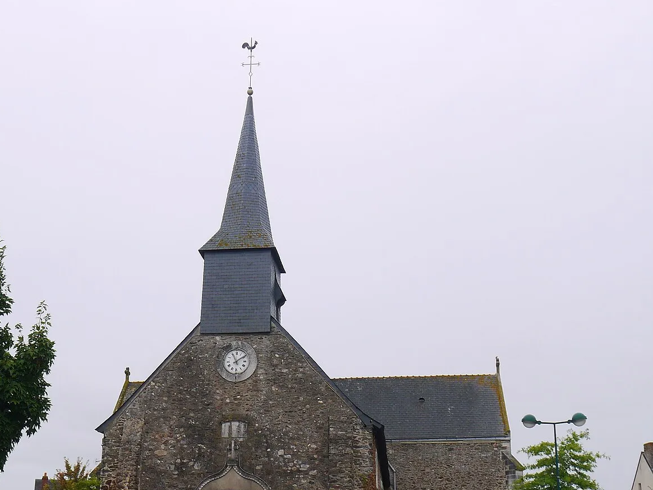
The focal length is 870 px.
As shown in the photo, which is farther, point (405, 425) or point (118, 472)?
point (405, 425)

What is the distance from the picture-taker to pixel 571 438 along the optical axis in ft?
88.8

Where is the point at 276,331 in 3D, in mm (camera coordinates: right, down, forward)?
(-1421, 2500, 24650)

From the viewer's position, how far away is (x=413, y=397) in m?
38.8

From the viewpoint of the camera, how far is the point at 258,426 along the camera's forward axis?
23.5m

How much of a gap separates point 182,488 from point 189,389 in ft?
9.03

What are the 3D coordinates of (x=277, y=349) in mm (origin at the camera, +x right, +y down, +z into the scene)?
(-1395, 2990, 24440)

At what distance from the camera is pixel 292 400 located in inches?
935

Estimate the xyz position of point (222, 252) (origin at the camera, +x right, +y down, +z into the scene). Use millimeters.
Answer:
(-3067, 240, 25706)

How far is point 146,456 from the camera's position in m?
23.6

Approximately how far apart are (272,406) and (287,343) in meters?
1.88

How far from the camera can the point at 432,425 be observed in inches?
1465

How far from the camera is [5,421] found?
495 inches

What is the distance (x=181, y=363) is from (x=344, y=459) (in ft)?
18.0

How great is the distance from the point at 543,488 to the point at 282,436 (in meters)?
8.79

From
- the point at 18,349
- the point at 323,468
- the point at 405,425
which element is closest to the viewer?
the point at 18,349

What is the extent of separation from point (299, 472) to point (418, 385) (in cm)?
1719

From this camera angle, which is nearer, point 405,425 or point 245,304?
point 245,304

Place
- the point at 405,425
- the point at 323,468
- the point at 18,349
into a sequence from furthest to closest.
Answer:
the point at 405,425 → the point at 323,468 → the point at 18,349

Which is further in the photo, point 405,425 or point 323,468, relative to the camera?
point 405,425

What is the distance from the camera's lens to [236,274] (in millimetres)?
25470

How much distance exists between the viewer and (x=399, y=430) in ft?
122

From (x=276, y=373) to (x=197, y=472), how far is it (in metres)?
3.47
